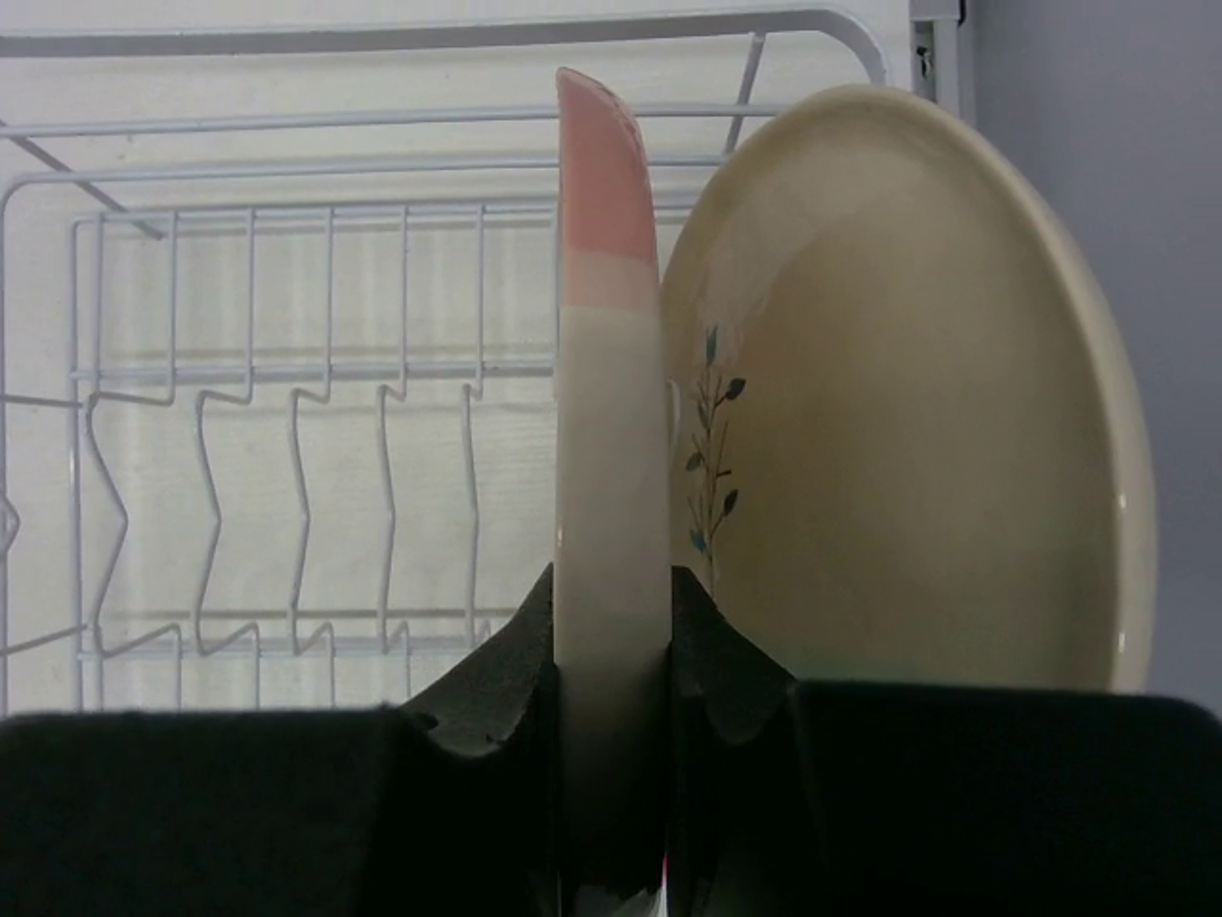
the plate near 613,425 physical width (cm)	1.5
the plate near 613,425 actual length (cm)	10.8
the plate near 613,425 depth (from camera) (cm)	10.2
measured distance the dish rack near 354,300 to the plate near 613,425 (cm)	24.3
